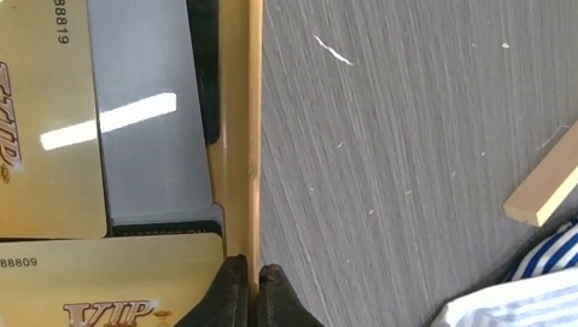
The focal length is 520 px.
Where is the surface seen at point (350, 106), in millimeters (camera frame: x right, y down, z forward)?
(28, -25, 243)

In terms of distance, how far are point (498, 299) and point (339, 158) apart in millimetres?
165

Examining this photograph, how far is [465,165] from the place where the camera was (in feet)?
0.992

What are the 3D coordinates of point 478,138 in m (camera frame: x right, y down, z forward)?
(0.107, -0.014, 0.304)

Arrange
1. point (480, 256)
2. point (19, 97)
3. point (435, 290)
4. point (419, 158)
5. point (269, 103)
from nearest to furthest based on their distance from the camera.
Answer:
1. point (19, 97)
2. point (269, 103)
3. point (419, 158)
4. point (435, 290)
5. point (480, 256)

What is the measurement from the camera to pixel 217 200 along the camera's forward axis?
0.151 meters

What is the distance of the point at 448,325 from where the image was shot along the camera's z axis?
305 mm

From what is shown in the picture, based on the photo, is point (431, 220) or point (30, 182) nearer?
point (30, 182)

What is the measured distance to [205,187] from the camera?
0.150 metres

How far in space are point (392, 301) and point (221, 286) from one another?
19.5 cm

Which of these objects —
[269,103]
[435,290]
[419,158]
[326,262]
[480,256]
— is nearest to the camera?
[269,103]

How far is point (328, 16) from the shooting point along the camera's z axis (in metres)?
0.226

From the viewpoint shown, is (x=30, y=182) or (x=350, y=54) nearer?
(x=30, y=182)

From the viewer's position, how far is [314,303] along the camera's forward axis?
0.840ft

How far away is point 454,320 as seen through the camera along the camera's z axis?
0.318 m

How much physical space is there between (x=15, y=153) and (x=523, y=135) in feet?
0.945

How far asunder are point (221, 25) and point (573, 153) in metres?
0.284

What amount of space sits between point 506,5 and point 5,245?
0.882ft

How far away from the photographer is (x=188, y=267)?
0.155 metres

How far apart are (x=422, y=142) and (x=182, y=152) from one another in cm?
16.4

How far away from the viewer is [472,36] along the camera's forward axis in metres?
0.282

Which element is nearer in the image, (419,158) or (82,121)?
(82,121)

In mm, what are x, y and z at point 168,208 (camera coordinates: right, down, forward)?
(-35, 13, 150)
